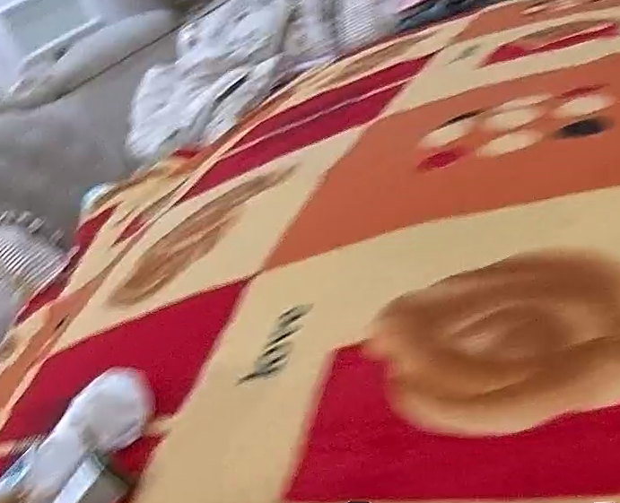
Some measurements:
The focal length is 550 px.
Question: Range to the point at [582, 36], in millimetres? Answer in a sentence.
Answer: The depth of the point at [582, 36] is 541 mm.

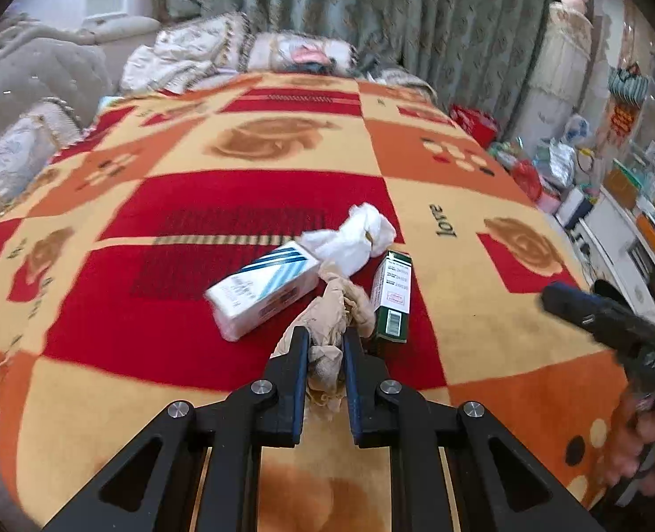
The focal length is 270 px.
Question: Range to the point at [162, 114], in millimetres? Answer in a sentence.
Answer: The depth of the point at [162, 114] is 539 mm.

